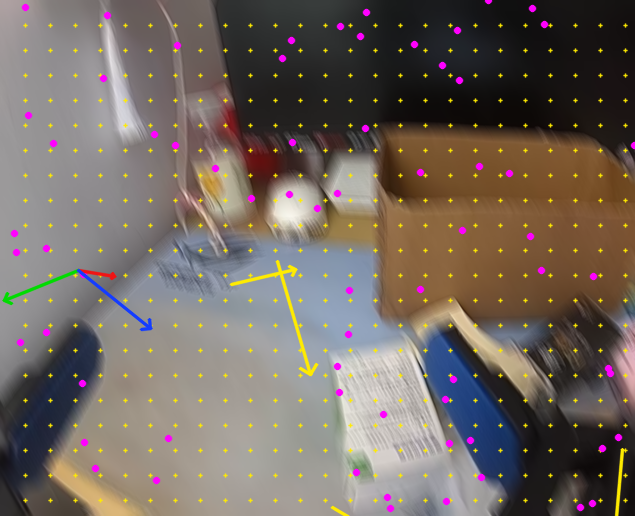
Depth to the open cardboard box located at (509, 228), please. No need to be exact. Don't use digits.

nine inches

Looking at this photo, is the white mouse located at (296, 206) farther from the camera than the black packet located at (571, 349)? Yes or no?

yes

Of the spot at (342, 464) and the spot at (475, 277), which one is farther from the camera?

the spot at (475, 277)

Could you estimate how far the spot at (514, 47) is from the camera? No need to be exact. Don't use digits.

eleven inches

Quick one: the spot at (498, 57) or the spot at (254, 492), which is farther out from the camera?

the spot at (498, 57)

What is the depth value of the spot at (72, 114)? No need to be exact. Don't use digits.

eleven inches

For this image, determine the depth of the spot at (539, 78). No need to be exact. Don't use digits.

twelve inches

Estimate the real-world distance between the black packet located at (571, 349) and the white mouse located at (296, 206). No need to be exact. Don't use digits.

twelve inches

